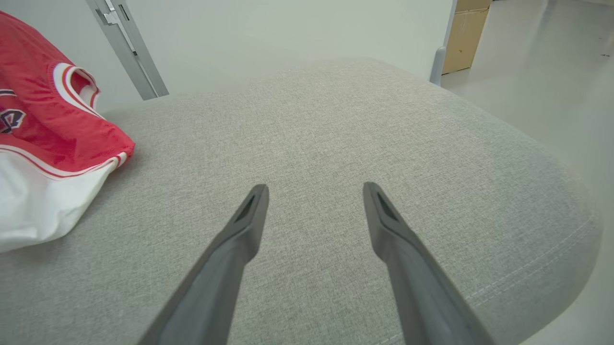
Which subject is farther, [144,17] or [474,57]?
[474,57]

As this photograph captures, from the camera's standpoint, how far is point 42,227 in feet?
0.609

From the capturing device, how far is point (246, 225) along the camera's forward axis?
8.2cm

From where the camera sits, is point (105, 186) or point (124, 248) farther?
point (105, 186)

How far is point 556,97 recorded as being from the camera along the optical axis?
1.126 m

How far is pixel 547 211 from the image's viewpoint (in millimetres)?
195

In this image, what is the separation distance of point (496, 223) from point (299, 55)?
711mm

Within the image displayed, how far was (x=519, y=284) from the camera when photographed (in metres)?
0.162

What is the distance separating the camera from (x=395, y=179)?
0.725ft

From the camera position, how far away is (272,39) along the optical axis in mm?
695

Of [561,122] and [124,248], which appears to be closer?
[124,248]

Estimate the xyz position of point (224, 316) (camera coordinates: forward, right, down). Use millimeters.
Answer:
(64, -22, 40)

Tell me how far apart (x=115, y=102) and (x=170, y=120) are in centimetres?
50.5

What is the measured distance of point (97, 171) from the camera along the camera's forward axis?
0.223 meters

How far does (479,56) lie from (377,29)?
124.0cm

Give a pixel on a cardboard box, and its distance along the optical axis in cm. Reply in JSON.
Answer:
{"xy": [468, 33], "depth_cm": 127.7}

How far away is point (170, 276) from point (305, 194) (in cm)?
12.1

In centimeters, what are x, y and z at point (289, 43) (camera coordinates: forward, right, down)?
(71.8, -4.8, -38.7)
